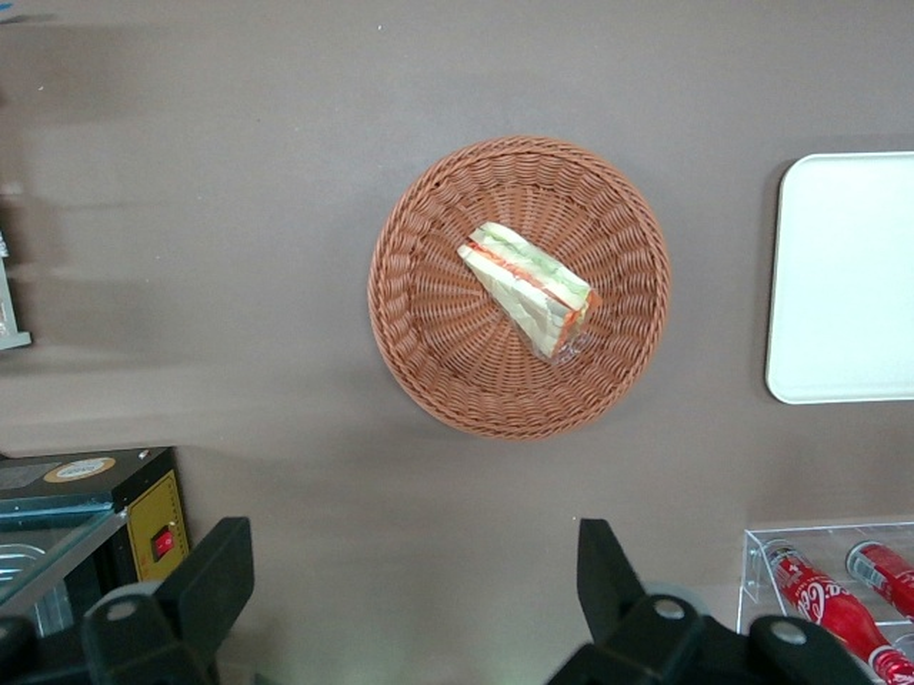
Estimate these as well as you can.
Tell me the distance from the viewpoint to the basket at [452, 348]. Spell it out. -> fifty-nine centimetres
